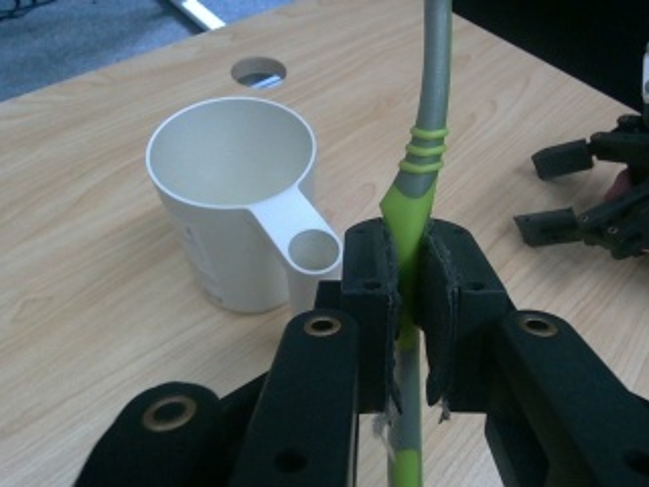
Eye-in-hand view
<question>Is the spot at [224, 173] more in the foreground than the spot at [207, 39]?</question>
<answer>yep</answer>
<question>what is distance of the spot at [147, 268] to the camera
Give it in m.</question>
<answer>about 0.279 m</answer>
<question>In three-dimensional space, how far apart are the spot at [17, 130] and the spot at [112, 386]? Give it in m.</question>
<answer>about 0.229 m</answer>
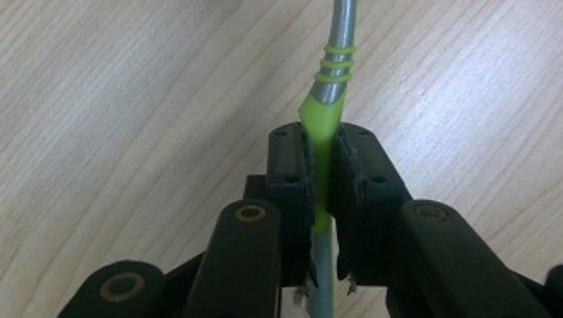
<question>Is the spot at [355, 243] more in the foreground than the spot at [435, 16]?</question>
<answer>yep</answer>
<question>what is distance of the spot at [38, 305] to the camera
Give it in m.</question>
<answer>about 0.149 m</answer>
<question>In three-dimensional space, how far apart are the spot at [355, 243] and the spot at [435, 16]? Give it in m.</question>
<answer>about 0.098 m</answer>
